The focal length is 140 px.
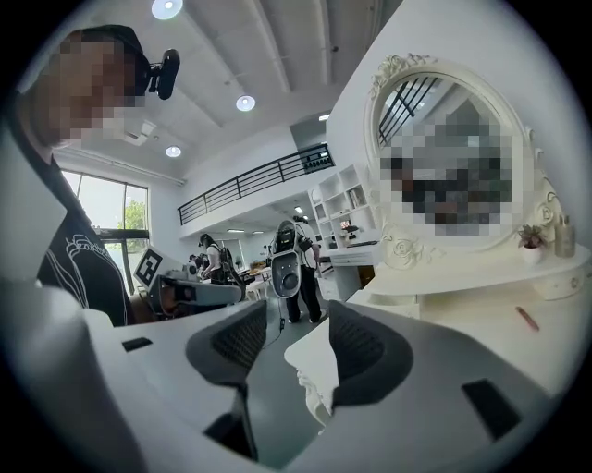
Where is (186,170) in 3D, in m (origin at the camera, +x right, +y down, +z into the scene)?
(-4.418, -2.574, 4.510)

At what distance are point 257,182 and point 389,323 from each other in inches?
179.09

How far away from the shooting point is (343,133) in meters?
2.16

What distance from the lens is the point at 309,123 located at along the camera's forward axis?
12.812ft

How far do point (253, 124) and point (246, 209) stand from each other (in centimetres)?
298.5

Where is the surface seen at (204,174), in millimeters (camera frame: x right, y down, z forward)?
(-3341, -2208, 4387)

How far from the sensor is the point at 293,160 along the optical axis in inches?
153.79

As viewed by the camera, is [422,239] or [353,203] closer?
[422,239]

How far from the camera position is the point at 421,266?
366 millimetres

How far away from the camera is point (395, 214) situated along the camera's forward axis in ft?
1.35

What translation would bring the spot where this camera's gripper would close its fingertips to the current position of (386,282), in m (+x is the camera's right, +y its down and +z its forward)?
(0.327, 0.118, 0.320)

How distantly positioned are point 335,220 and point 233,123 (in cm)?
496.8

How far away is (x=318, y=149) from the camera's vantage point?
379.0cm

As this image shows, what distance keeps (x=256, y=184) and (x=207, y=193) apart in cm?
194.4

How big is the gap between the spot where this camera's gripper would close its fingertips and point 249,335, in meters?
0.04

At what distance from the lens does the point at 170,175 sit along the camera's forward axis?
4.28 m

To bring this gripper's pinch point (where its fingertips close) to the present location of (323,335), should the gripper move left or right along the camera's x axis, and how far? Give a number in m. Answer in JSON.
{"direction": "right", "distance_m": 0.094}

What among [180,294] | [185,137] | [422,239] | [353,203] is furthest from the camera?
[185,137]

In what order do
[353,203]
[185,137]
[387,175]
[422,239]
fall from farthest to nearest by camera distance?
[185,137]
[353,203]
[387,175]
[422,239]

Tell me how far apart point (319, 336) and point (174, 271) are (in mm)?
425

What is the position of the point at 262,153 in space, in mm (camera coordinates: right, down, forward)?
(-1063, -2571, 4048)

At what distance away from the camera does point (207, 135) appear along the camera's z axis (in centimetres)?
388.7

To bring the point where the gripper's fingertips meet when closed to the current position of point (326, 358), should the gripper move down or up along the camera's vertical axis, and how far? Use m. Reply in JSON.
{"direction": "down", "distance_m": 0.265}

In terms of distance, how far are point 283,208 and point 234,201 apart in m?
1.61

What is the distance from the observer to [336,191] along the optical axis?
7.205 feet

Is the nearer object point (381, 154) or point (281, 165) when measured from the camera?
point (381, 154)

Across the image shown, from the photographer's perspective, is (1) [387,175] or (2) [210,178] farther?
(2) [210,178]
